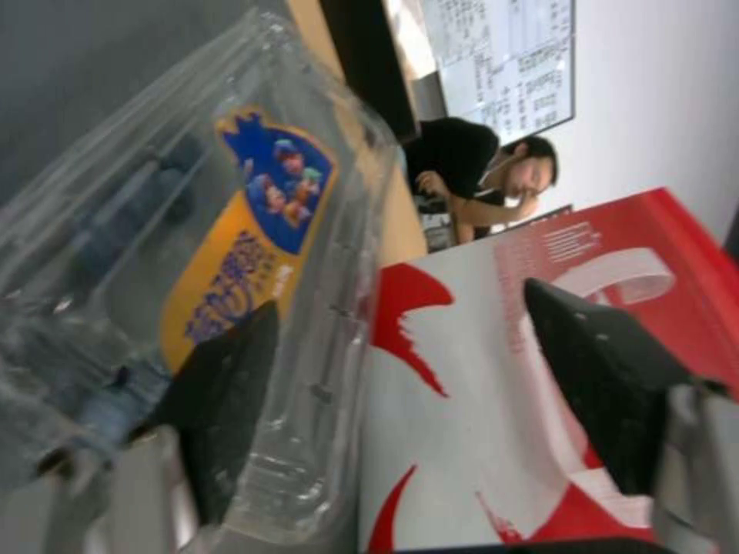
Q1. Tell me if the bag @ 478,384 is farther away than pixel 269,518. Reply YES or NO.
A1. YES.

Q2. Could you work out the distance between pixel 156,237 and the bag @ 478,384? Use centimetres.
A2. It's about 22.9 centimetres.

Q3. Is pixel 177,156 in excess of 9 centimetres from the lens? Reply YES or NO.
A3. YES.

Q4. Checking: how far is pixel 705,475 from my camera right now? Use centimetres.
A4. It's about 6.8 centimetres away.

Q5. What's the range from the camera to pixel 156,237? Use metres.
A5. Looks like 0.166 metres.

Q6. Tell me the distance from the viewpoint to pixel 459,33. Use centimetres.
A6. I'd say 234.7 centimetres.

